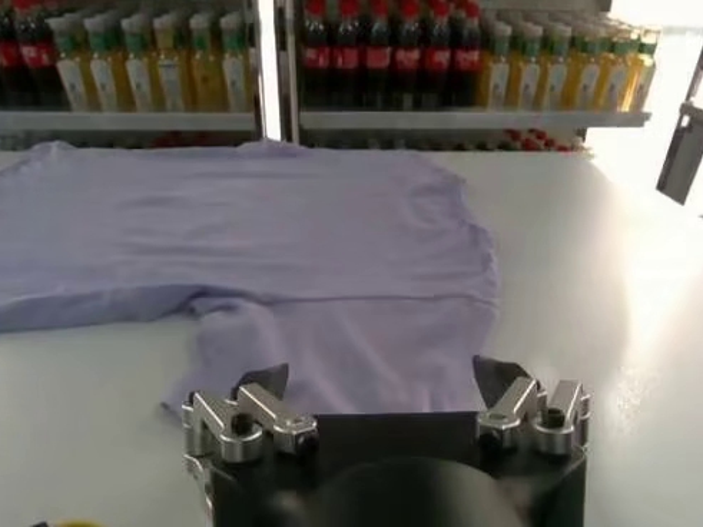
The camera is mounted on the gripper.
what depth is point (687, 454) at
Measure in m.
Its depth is about 0.229 m.

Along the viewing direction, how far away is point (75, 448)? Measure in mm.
240 mm, roughly.

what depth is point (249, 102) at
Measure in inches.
44.0 in.

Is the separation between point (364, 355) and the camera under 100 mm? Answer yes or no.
no

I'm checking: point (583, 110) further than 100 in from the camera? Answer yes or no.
no

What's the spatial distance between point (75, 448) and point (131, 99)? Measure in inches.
They're about 42.0 in apart.

